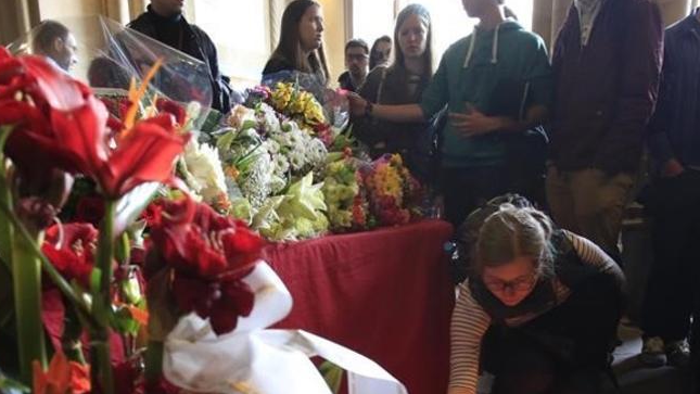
1. What's the distance to the dark trousers at pixel (551, 347) from the camera position? I need it in centimeters.
That's 231 centimeters.
2. Please give distance of the beige trousers at pixel (590, 203) from the spot at (1, 335). I need it in centimeters.
232 centimeters
3. The spot at (552, 372) is how far from the camera? I need it in centimeters.
Maybe 233 centimeters.
4. Work out whether the beige trousers at pixel (590, 203) or the spot at (54, 389) is the more distant one.
The beige trousers at pixel (590, 203) is farther.
5. Work out how far the dark trousers at pixel (551, 347) is from the spot at (552, 372). I need it in centimeters.
About 7 centimeters, straight-line.
6. What's the z-distance of the spot at (1, 335) from the camera? I need it in centimeters.
The camera is 85 centimeters from the spot at (1, 335).
7. Give an estimate of the distance between the spot at (54, 389) and the spot at (511, 386). I need it in centimeters.
The distance is about 177 centimeters.
8. How far is the spot at (511, 386) from where the picture was taken? I need it in centimeters.
Depth: 235 centimeters.
